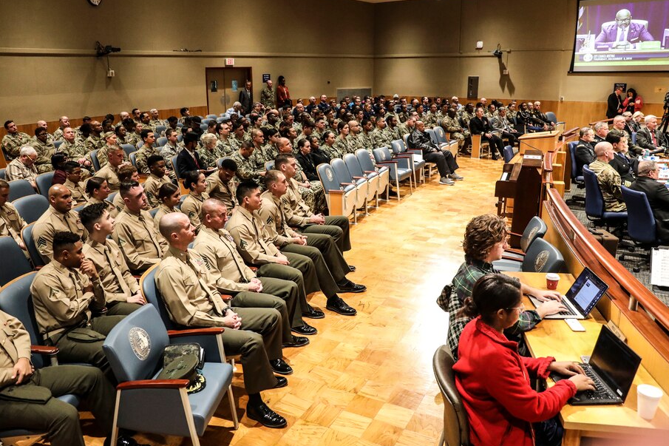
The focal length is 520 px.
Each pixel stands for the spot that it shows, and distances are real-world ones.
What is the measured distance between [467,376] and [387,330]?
6.78 ft

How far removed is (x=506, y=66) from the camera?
655 inches

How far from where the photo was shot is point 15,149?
288 inches

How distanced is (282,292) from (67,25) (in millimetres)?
8487

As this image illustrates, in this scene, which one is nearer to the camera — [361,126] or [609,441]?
[609,441]

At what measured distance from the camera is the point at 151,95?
11406 mm

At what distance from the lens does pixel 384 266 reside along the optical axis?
552 centimetres

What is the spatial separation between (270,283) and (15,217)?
235 cm

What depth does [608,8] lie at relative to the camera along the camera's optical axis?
47.1 feet

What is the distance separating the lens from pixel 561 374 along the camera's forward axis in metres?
2.29

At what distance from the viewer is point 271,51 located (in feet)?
48.0

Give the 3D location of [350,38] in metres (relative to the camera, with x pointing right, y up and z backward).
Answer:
(0.56, 6.43, -17.98)

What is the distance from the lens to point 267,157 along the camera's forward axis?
7324 mm

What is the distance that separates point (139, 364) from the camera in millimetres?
2550

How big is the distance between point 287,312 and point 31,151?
4.29 metres

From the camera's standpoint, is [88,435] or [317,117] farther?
[317,117]

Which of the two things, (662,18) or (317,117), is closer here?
(317,117)

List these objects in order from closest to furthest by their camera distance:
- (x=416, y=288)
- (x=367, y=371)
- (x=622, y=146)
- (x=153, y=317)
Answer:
(x=153, y=317)
(x=367, y=371)
(x=416, y=288)
(x=622, y=146)

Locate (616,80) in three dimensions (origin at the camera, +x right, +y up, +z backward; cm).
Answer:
(785, 397, -1481)

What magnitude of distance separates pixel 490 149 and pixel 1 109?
10.4 metres

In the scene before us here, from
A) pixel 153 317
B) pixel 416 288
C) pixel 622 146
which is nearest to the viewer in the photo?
pixel 153 317

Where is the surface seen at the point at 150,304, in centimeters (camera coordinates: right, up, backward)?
(-101, -45, -280)

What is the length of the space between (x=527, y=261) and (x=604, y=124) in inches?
269
